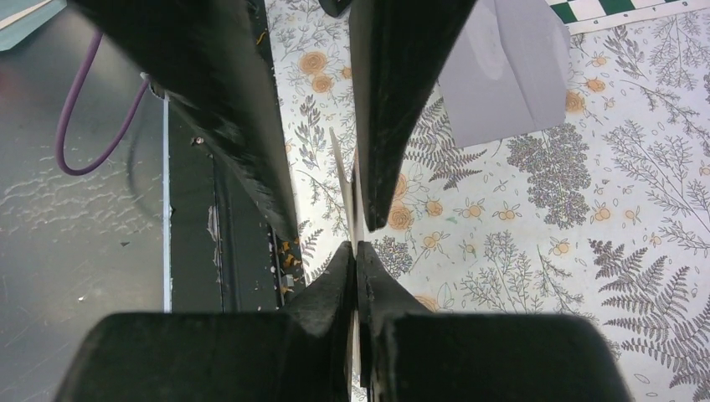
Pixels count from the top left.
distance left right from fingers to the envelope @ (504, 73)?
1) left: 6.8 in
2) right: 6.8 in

2) right: 6.8 in

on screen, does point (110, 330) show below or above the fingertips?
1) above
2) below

2) below

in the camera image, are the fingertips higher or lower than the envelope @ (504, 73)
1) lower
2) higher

1) lower

